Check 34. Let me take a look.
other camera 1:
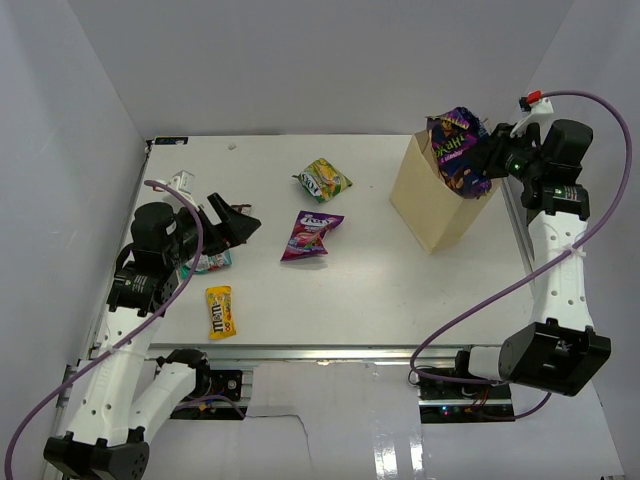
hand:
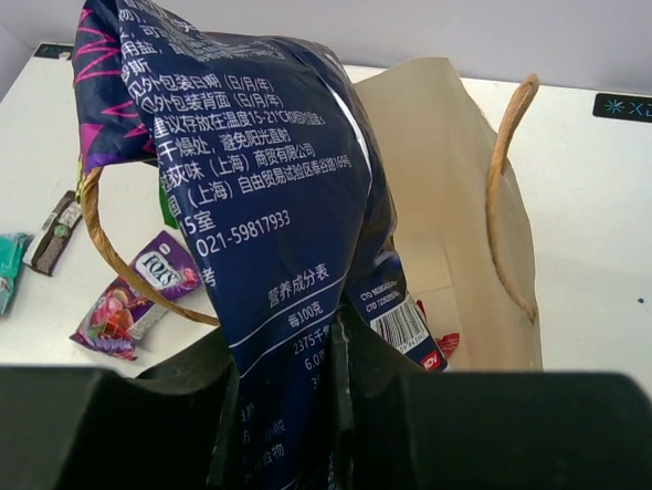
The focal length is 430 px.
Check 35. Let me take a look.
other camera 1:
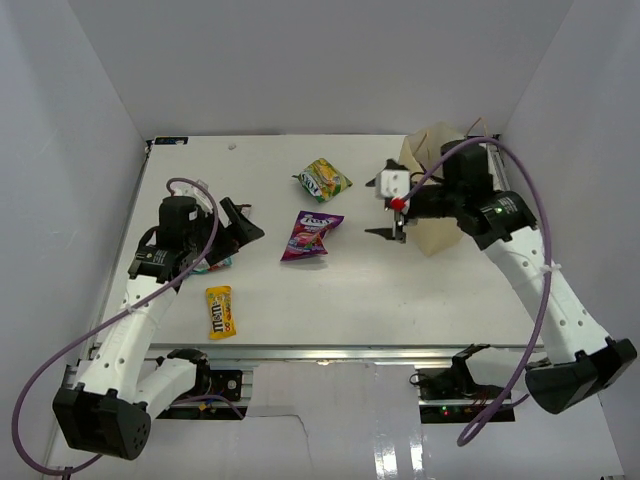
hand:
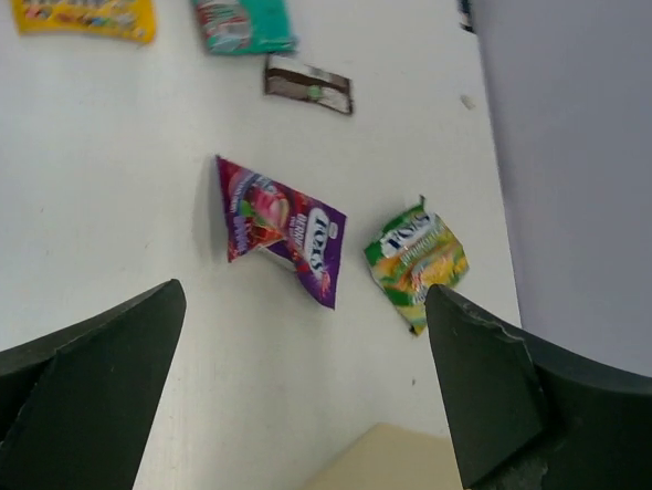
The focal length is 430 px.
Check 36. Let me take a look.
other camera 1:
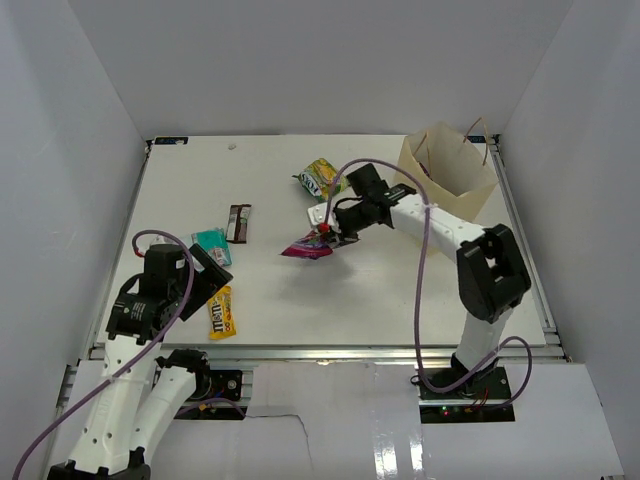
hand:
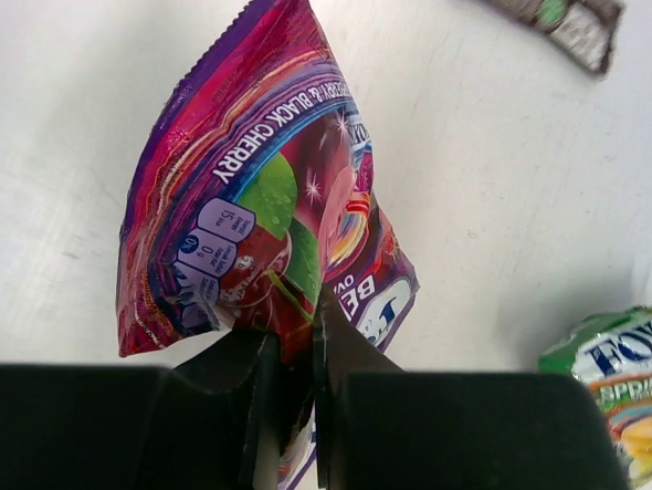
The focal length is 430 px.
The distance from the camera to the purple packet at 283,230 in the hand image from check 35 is 460 mm.
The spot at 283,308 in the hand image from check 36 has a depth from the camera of 94 mm.
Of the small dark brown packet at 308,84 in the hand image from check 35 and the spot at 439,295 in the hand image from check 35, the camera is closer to the spot at 439,295 in the hand image from check 35.
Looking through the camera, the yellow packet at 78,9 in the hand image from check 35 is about 441 mm away.
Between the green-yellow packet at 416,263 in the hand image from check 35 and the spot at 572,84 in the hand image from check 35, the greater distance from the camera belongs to the spot at 572,84 in the hand image from check 35.
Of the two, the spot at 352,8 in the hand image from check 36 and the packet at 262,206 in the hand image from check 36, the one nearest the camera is the packet at 262,206 in the hand image from check 36.
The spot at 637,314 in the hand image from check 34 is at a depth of 412 mm.
